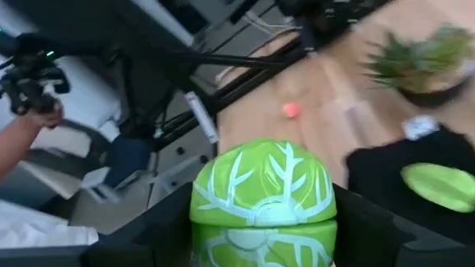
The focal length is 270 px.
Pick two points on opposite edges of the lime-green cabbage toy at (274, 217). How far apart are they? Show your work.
Actual span ≈ 4.5 cm
Edge pixels: (190, 217), (334, 217)
Apparent span = 334 - 190 = 144 px
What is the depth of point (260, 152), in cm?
8.3
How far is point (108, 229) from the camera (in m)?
2.569
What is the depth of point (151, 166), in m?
1.841
